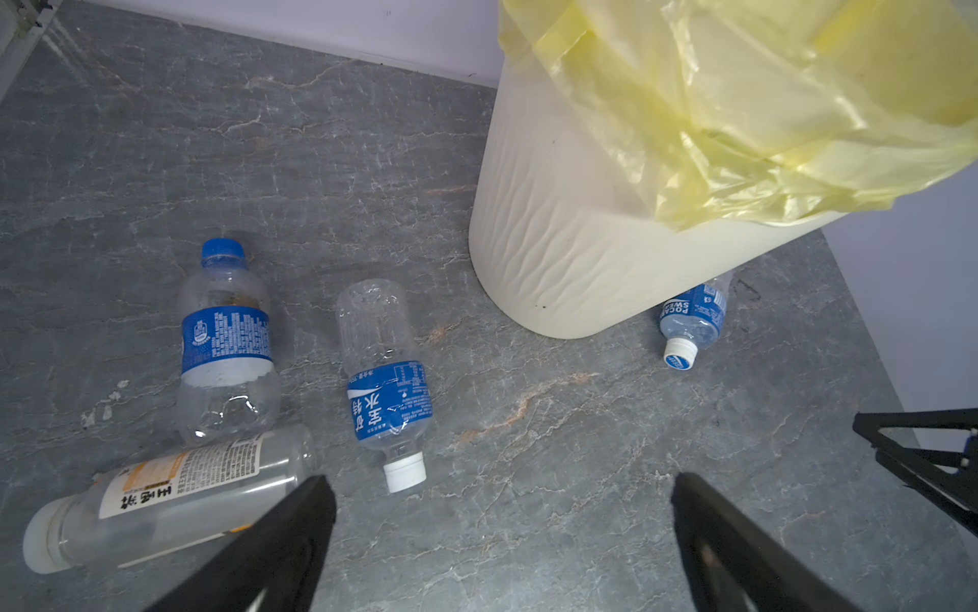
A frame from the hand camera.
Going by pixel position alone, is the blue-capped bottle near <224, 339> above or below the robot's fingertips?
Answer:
The blue-capped bottle near <224, 339> appears above the robot's fingertips in the image.
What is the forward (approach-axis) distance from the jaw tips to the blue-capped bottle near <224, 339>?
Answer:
Still 15.8 centimeters.
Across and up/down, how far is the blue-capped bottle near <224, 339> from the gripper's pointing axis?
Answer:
You'd move 20.0 centimeters left and 5.1 centimeters down.
